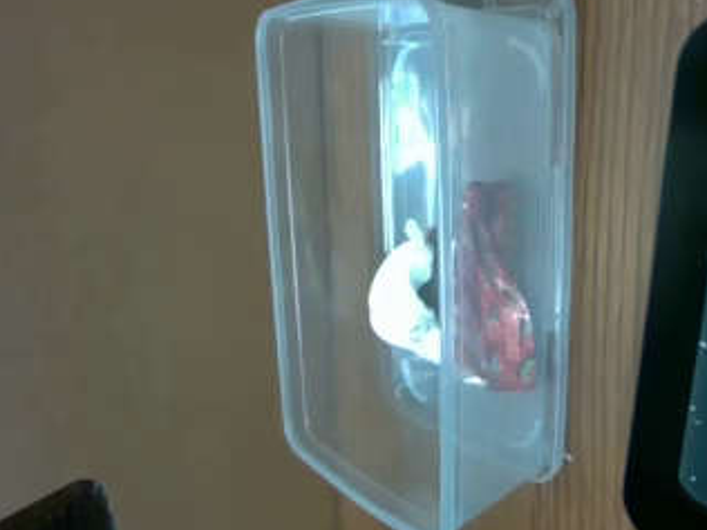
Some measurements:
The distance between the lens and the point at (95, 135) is 54.4 cm.
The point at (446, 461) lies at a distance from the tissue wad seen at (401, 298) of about 15.1 cm.
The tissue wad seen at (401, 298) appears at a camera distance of 52.9 cm.
